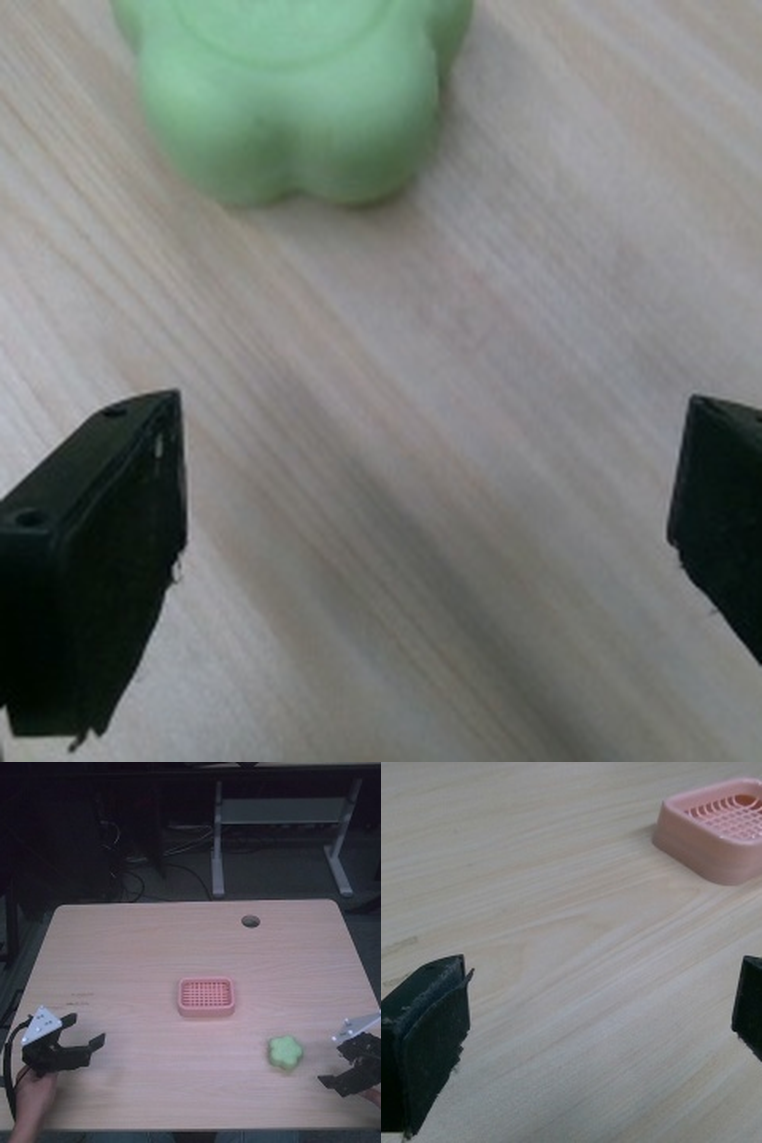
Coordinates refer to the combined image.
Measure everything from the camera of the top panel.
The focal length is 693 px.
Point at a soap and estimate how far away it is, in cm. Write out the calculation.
Position in the image: (294, 86)
Edges: (145, 103), (440, 103)
Span in the image = 440 - 145 = 295 px
True span ≈ 5.0 cm
Depth = focal length · true span / span in the image = 693 · 5.0 / 295 = 11.7 cm
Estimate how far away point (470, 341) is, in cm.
13.5
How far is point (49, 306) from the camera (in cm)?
13.8
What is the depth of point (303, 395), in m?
0.135
